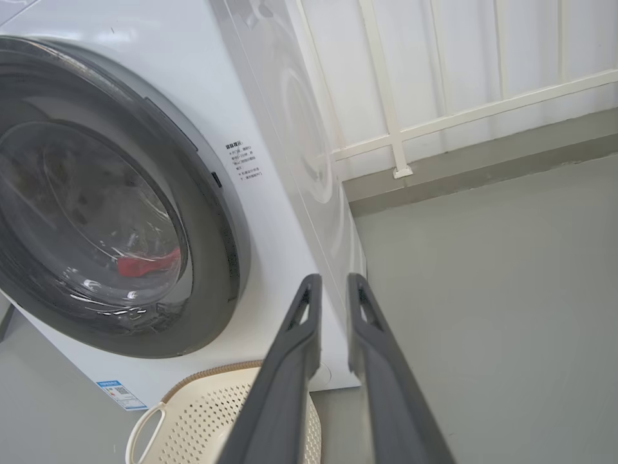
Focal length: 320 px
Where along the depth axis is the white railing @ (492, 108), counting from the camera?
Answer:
The depth is 119.2 cm.
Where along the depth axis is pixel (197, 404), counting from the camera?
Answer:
The depth is 62.0 cm.
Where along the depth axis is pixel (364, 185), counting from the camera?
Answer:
The depth is 140.8 cm.
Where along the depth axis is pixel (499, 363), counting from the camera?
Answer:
The depth is 55.9 cm.
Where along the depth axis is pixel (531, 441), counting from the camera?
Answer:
The depth is 43.2 cm.
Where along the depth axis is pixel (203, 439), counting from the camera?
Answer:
The depth is 61.9 cm.
